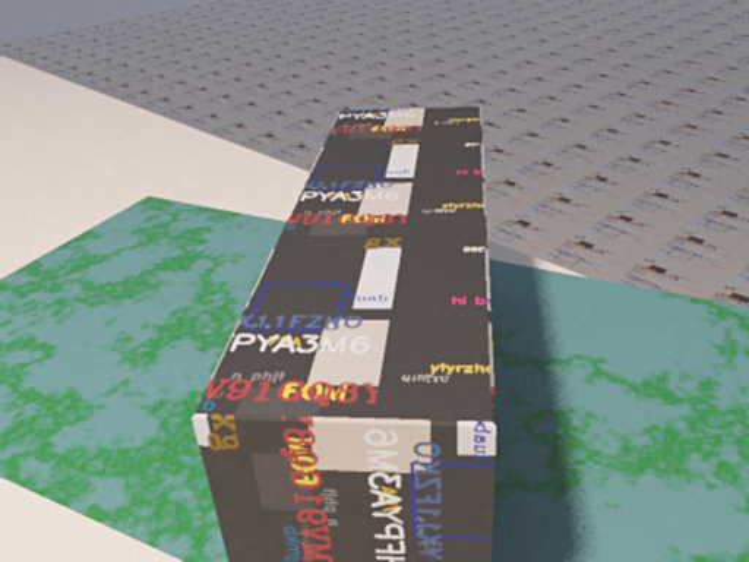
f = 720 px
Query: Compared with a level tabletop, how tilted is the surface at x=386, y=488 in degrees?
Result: 90
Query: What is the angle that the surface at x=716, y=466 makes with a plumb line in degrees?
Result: 90
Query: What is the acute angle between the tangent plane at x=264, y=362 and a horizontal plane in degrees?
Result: 0
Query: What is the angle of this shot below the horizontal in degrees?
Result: 31
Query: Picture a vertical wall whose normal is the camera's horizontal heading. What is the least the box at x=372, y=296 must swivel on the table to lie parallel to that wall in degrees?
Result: 84
